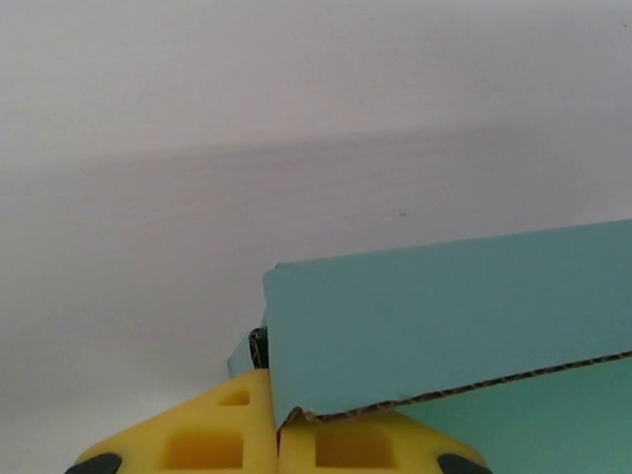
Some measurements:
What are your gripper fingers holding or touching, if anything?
The edge of a teal cardboard box
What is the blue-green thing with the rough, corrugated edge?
A cardboard box
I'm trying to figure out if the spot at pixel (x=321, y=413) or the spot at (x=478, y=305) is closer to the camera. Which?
The spot at pixel (x=321, y=413).
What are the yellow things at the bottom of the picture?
They are the yellow fingers of your gripper.
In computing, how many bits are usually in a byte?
Eight
